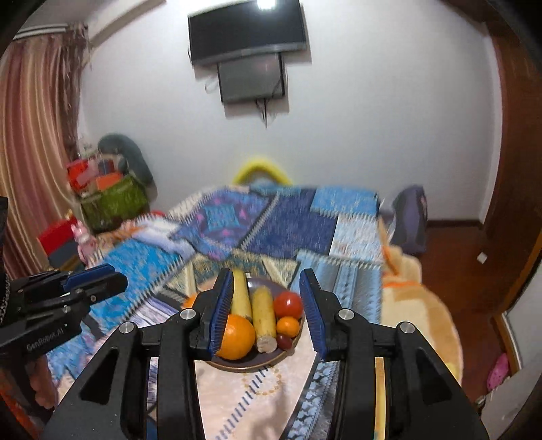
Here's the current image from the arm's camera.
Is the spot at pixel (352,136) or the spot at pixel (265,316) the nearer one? the spot at pixel (265,316)
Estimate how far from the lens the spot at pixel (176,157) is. 1404 millimetres
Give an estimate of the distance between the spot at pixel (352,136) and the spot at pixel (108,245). 1486 millimetres
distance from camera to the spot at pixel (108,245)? 788 millimetres
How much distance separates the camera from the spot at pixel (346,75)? 954 millimetres
